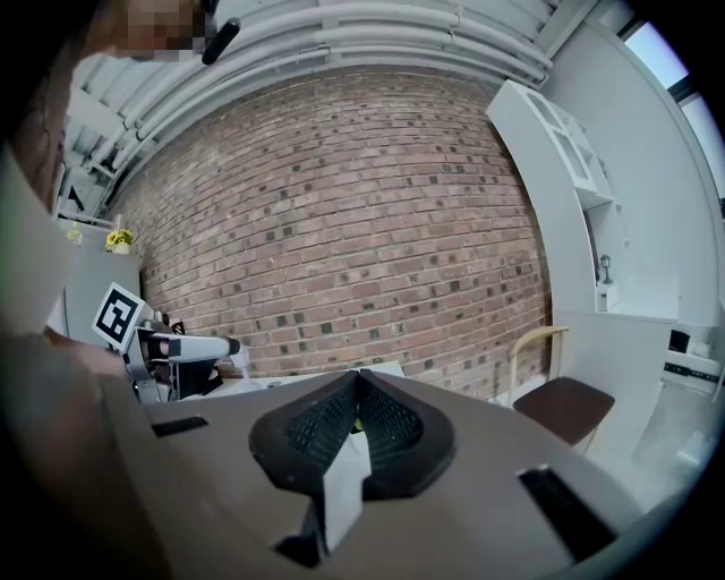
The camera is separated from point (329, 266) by 651 millimetres.
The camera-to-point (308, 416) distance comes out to 59 millimetres.
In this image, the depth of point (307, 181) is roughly 654 millimetres.
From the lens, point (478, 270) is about 656 millimetres away.
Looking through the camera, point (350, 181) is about 655 millimetres away.
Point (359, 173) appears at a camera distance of 656 millimetres.
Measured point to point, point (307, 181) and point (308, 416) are 815 millimetres apart.
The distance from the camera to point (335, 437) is 78 millimetres.
